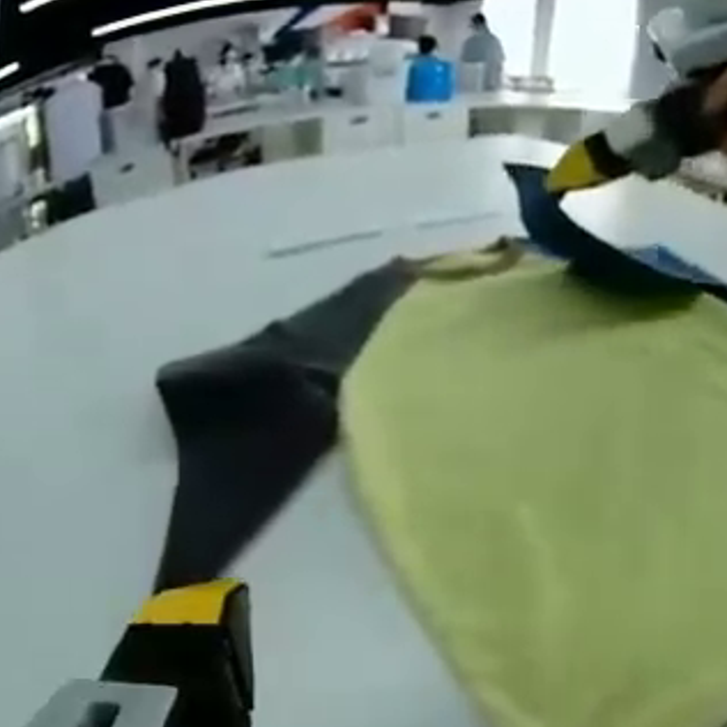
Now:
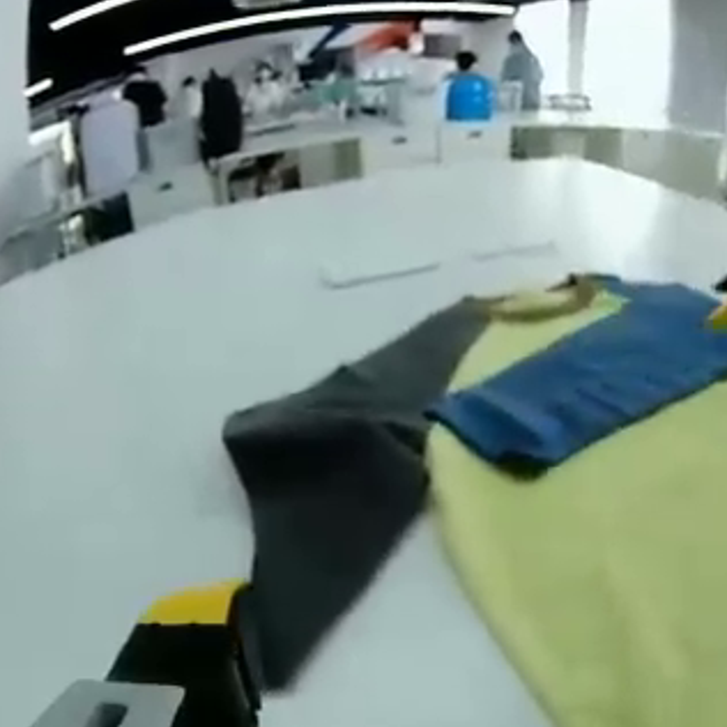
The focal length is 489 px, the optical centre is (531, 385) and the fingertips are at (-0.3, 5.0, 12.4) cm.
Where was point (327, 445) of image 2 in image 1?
[249, 388]
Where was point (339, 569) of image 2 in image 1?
[248, 500]
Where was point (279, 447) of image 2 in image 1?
[205, 390]
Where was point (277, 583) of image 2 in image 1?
[193, 513]
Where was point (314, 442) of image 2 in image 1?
[237, 386]
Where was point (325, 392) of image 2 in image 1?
[255, 344]
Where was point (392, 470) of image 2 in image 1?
[306, 411]
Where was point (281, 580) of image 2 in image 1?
[196, 512]
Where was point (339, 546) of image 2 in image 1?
[250, 479]
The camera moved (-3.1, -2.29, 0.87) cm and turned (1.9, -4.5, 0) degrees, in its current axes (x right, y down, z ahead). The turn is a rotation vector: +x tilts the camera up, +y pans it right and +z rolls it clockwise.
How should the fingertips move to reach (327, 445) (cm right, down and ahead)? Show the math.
Same point in image 1: (249, 388)
Lens distortion: too large to triangulate
Depth ~ 24.4 cm
Right of the camera ~ -10.9 cm
Down from the camera ~ 3.2 cm
Offset = (right, down, depth) - fingertips = (-10.9, 3.2, 24.4) - (-0.3, 5.0, 12.4) = (-10.6, -1.8, 12.0) cm
Between the fingers? no
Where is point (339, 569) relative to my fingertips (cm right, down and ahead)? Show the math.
Same point in image 1: (248, 500)
Lens distortion: noticeable, but triangulation still works here
Corrected for the turn = (248, 500) rotated by (-1.9, 4.5, 0) degrees = (295, 512)
Shift in y = 512 - 569 = -57 px
Pixels from centre = 512 - 385 = 127 px
Depth = (focal length * move down - pixels from centre * move ahead) / shift = (489 * (-2.29) - 127 * 0.87) / (-57) = (-1119.81 - 110.49) / (-57) = -1230.3 / (-57) = 21.6 cm
Right of the camera ~ -9.5 cm
Down from the camera ~ 9.1 cm
Offset = (right, down, depth) - fingertips = (-9.5, 9.1, 21.6) - (-0.3, 5.0, 12.4) = (-9.2, 4.1, 9.2) cm
Between the fingers? no
